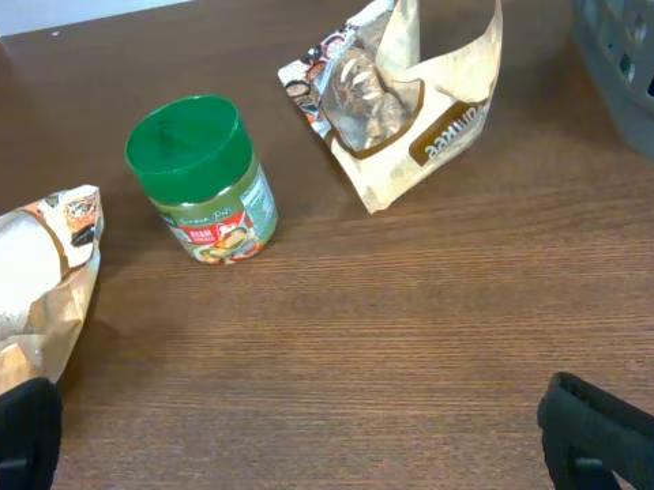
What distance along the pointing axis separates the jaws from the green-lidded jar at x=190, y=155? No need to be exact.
About 16 cm along the axis.

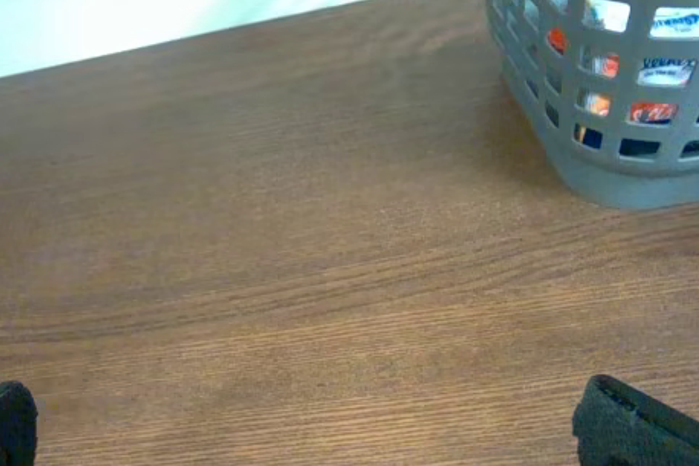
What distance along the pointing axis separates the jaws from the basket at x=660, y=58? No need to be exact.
About 15 cm along the axis.

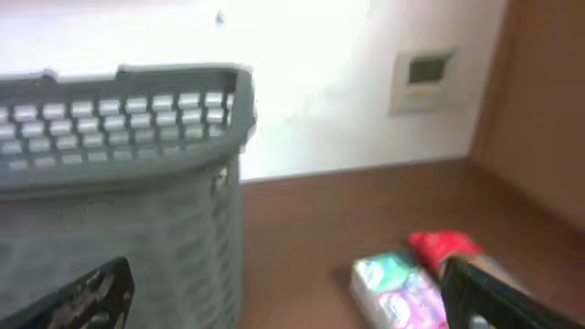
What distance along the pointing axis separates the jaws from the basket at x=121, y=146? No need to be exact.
About 34 cm along the axis.

